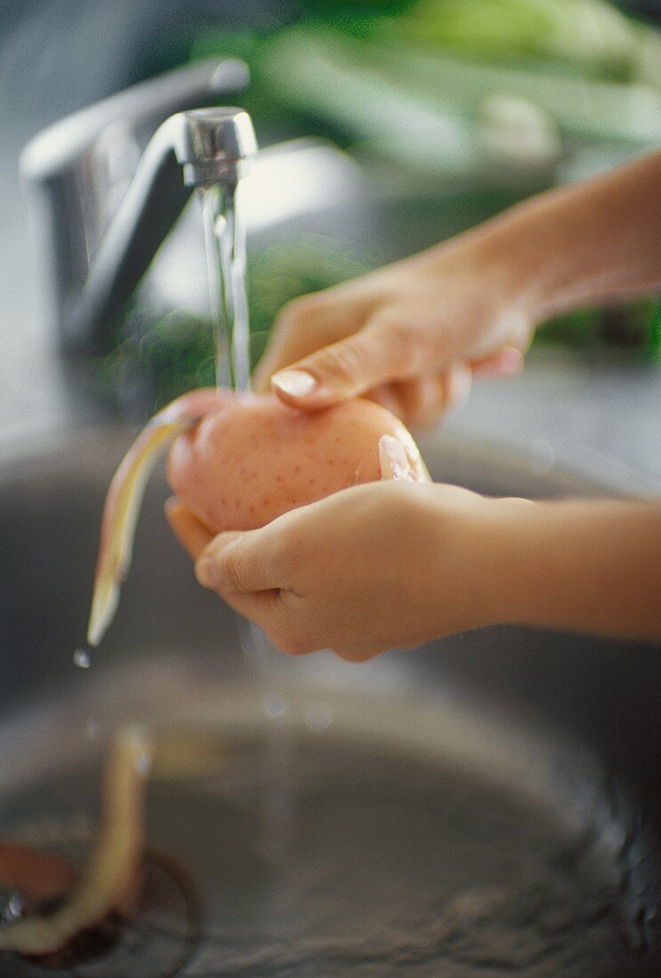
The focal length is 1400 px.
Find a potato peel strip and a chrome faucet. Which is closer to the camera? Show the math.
Potato peel strip: at (133, 500), depth ≈ 46.4 cm
Chrome faucet: at (127, 188), depth ≈ 57.0 cm
Comparison: 46.4 < 57.0
Closer to the camera: potato peel strip
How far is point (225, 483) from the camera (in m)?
0.43
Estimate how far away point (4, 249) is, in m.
0.67
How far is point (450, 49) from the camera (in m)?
0.83
